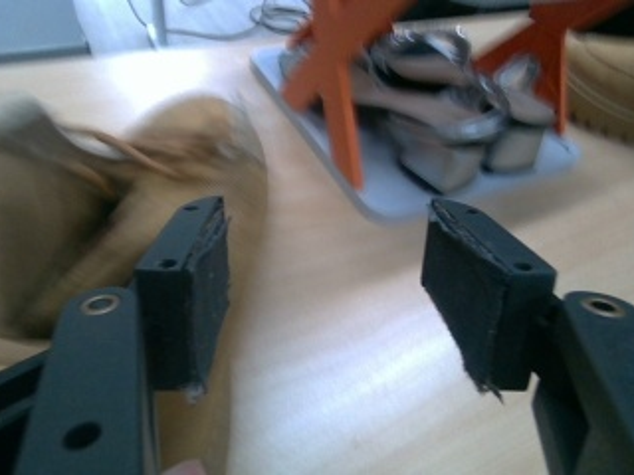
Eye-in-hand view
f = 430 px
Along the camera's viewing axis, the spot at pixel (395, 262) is 0.304 metres out.
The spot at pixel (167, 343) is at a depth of 0.079 metres.
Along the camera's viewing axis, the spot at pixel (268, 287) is 0.274 metres out.
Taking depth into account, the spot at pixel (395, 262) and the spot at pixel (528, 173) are 0.164 metres apart.
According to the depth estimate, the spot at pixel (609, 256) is 0.340 metres from the camera.
